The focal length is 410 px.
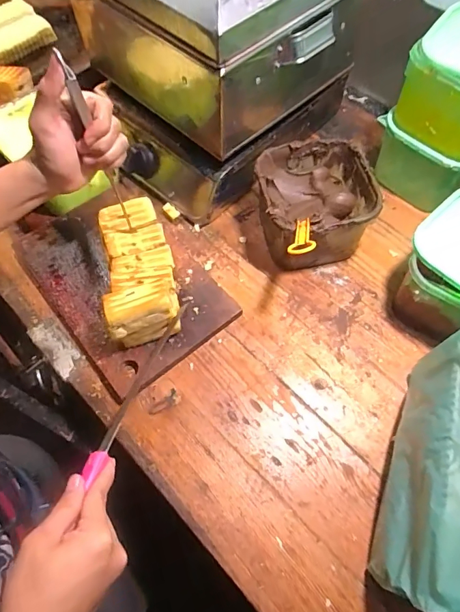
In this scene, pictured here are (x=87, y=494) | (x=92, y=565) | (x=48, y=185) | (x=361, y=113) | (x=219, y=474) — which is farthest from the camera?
(x=361, y=113)

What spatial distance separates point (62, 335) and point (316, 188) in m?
0.41

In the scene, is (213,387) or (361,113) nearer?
(213,387)

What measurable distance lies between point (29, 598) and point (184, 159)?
54.7 cm

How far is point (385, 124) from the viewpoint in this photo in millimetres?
594

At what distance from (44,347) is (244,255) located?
1.004 ft

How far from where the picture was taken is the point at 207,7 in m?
0.40

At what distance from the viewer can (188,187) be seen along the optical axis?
719mm

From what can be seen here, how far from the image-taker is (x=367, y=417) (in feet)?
1.62

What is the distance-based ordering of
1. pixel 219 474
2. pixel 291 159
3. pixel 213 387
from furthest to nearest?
pixel 291 159 > pixel 213 387 > pixel 219 474

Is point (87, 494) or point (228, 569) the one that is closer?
point (87, 494)

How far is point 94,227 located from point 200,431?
1.117 feet

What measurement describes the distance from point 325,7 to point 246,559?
2.080ft

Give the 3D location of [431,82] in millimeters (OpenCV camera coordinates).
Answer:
(244, -270, 501)

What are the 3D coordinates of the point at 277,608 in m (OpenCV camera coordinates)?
(0.046, 0.297, 0.405)

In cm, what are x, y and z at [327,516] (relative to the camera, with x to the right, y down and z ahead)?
(10.6, 22.8, 44.6)

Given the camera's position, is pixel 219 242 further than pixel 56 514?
Yes

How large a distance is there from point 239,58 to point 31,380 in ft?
1.67

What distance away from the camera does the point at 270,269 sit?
625mm

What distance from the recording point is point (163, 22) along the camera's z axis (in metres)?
0.47

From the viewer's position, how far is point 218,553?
0.43 metres

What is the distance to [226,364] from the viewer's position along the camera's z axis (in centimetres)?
53.0

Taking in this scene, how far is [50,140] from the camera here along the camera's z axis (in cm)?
37.1
